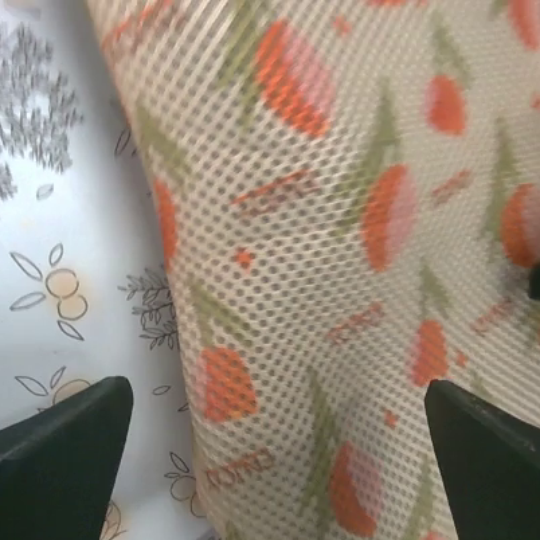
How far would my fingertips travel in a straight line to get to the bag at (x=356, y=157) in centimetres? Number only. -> 6.8
